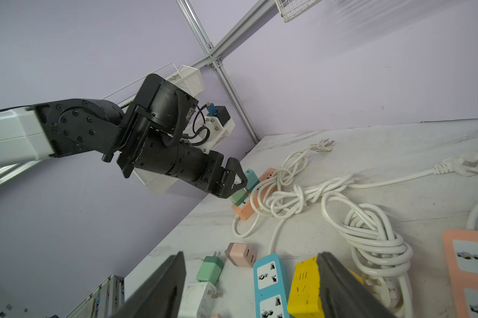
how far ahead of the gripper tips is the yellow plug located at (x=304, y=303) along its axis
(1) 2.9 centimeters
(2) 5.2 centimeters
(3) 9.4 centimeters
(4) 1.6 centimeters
(2) 5.2 centimeters
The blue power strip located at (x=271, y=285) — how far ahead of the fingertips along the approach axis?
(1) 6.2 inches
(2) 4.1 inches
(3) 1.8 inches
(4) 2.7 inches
(2) 4.1 inches
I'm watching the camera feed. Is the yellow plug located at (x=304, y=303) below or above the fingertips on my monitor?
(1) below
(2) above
(1) below
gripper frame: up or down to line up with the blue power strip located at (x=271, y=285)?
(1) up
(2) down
(2) down
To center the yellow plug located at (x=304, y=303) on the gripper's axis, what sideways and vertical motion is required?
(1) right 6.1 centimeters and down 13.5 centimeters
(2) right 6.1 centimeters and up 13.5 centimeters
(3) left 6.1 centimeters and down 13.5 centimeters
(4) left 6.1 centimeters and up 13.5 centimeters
(1) right 6.1 centimeters and down 13.5 centimeters
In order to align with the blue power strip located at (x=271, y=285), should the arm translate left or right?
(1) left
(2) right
(2) right
